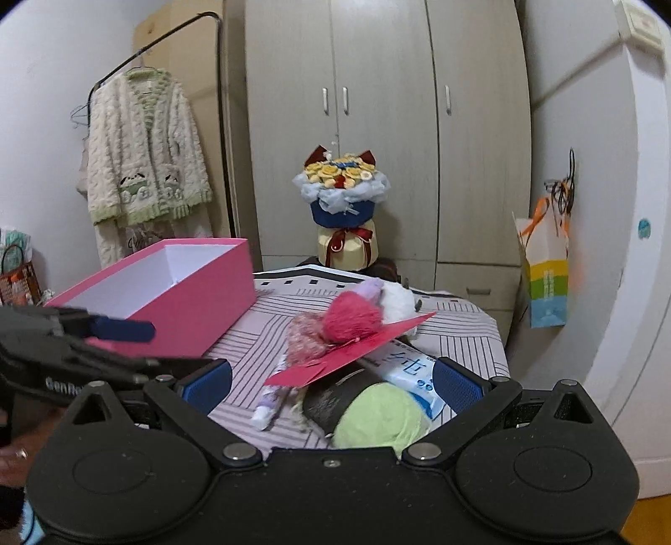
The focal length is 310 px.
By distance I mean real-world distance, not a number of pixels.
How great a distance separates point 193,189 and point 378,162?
762mm

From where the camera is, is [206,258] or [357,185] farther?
[357,185]

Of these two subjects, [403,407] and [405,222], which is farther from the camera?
[405,222]

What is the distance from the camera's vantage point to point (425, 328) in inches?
17.40

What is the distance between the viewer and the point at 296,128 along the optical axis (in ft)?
3.387

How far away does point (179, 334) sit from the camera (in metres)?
0.341

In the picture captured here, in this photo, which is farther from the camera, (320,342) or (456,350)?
(456,350)

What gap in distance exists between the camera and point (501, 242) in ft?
3.345

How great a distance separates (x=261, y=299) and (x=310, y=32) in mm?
1015

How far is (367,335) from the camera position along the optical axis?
31.9 centimetres

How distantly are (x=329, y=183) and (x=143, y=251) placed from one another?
0.529 meters

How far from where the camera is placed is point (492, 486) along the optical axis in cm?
4.3

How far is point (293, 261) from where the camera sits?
1253 millimetres

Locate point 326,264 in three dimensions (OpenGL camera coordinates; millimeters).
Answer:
(-15, 83, -977)

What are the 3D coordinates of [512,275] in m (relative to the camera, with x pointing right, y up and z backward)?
(0.693, 0.060, -1.057)

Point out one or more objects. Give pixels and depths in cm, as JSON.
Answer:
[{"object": "rack", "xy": [220, 112], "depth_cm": 84.7}, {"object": "bouquet", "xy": [342, 201], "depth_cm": 83.5}, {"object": "pink box", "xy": [167, 294], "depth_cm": 32.0}, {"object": "wardrobe", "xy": [377, 105], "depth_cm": 93.3}, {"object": "green yarn", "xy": [381, 417], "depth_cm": 21.1}, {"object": "tissue pack", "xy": [411, 373], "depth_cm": 30.3}]

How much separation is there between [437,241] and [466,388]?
106.5cm

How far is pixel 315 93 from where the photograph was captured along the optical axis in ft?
3.147
